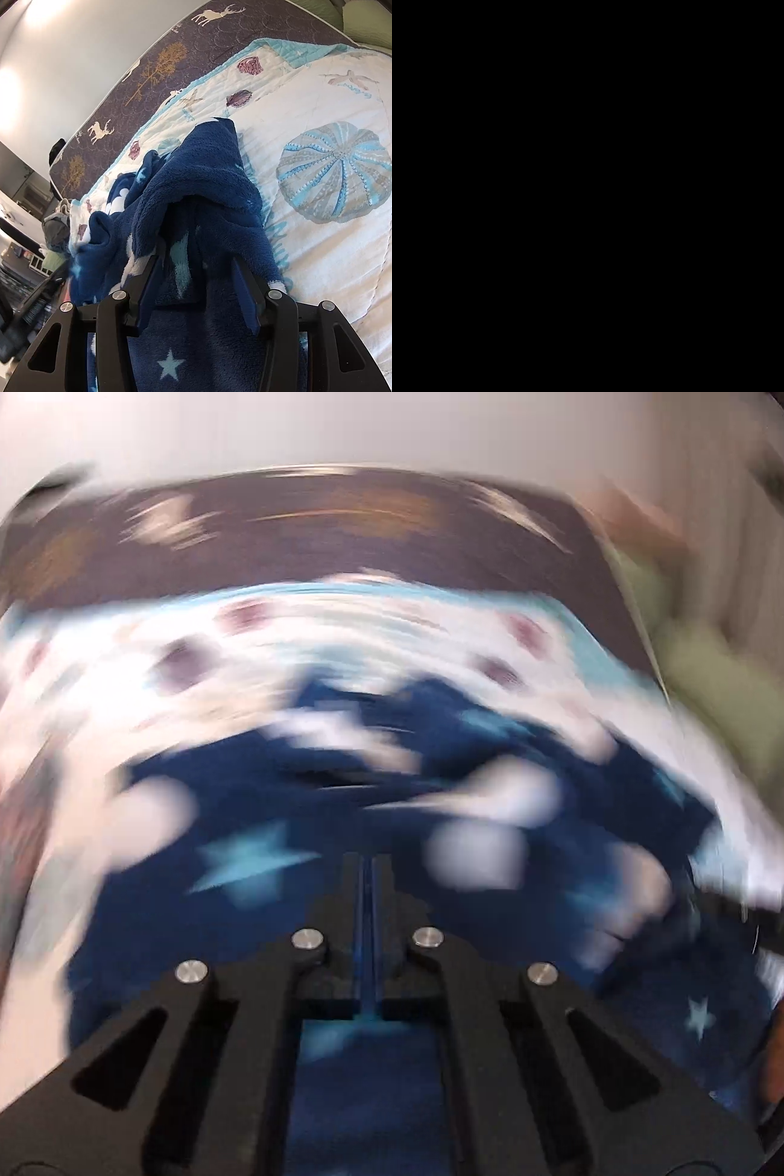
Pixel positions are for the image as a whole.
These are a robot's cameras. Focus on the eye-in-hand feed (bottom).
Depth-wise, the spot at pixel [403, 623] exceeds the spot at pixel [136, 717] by 183 mm.
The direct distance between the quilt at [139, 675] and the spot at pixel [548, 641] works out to 789 mm.
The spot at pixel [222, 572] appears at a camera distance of 630 mm.
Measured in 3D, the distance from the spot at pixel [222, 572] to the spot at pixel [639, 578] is 1232 mm.
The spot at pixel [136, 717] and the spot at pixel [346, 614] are 379 mm apart.
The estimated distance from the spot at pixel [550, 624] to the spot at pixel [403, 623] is 357 mm.
